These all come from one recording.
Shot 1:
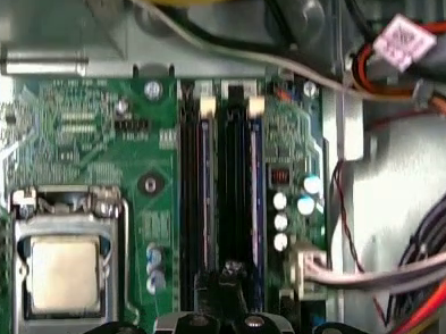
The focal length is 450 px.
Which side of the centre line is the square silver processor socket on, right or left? left
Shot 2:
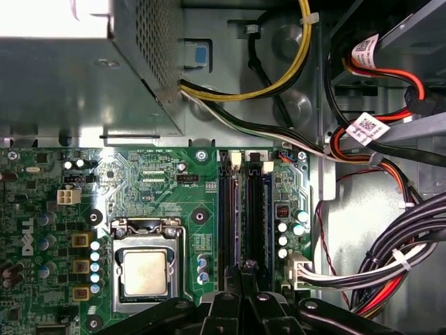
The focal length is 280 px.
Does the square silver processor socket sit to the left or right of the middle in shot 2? left
